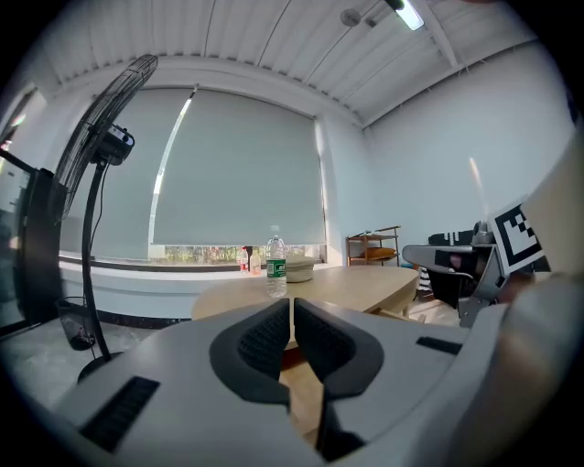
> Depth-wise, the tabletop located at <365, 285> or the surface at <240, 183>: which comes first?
The tabletop located at <365, 285>.
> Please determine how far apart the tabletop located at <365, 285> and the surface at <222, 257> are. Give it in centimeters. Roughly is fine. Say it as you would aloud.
One hundred twenty-five centimetres.
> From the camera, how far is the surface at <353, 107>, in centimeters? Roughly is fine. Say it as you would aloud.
One hundred ninety-seven centimetres.
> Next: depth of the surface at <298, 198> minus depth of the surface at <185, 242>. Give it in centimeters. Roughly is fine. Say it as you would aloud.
Fifty-nine centimetres.
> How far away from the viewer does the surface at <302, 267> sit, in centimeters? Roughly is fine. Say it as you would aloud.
Sixty-four centimetres.
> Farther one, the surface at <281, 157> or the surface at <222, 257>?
The surface at <281, 157>.
